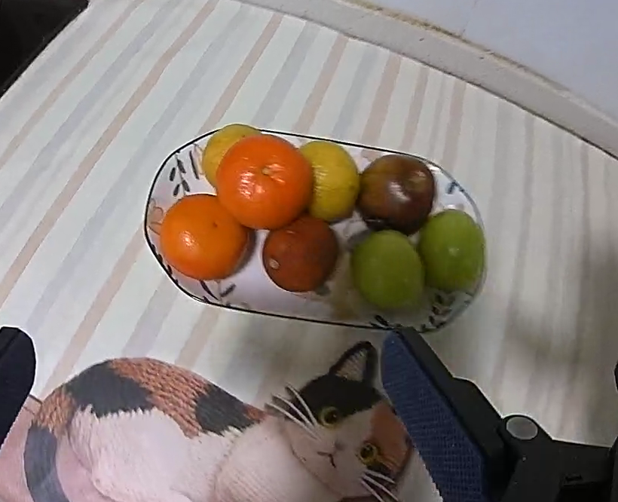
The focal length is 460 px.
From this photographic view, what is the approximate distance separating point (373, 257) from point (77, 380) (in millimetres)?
235

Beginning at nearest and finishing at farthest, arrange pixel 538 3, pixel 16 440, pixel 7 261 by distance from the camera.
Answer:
pixel 16 440 → pixel 7 261 → pixel 538 3

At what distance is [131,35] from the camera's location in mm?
451

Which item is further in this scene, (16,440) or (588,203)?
(588,203)

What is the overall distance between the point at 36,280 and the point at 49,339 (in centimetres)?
5.3

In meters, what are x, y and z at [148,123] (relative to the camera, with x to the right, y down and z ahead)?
(-0.149, -0.120, 0.406)

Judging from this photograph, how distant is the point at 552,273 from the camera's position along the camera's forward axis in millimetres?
414

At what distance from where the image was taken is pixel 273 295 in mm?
344

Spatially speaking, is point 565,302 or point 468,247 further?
point 565,302

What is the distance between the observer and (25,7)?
1.467 ft

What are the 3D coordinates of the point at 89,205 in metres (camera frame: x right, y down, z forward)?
(-0.187, -0.037, 0.362)

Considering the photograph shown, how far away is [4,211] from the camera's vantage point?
34.5 cm

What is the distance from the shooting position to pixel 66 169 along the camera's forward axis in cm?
37.2

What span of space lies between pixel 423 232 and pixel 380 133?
0.137 m

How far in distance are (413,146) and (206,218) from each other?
0.234 metres

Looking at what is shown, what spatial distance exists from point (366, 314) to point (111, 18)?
433mm

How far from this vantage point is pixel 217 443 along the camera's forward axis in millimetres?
308

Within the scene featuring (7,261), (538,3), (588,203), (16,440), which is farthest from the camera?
(588,203)

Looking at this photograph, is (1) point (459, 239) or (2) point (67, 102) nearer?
(1) point (459, 239)

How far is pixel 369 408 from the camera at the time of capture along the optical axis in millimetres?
338

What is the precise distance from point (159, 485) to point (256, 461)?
71 mm

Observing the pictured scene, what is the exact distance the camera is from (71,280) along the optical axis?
334mm

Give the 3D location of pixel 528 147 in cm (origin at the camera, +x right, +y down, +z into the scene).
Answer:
(25.4, -10.7, 47.4)
